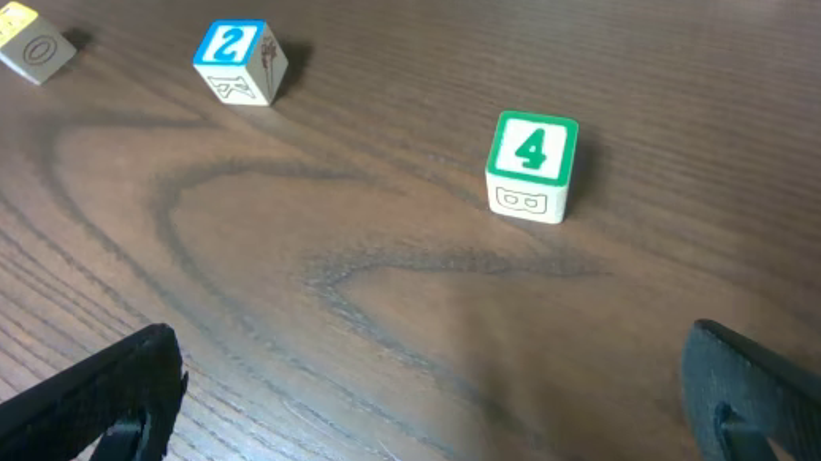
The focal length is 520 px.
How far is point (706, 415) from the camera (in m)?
0.085
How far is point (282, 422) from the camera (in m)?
0.183
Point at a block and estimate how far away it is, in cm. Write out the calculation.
Location: (531, 156)
Edges: (521, 217), (538, 114)
Apparent size = √((538 − 521)² + (217 − 114)²) = 104 px
Actual size ≈ 4.1 cm
Depth = focal length × actual size ÷ apparent size = 520 × 4.1 ÷ 104 = 20.5 cm
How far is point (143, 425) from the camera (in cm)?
8.6
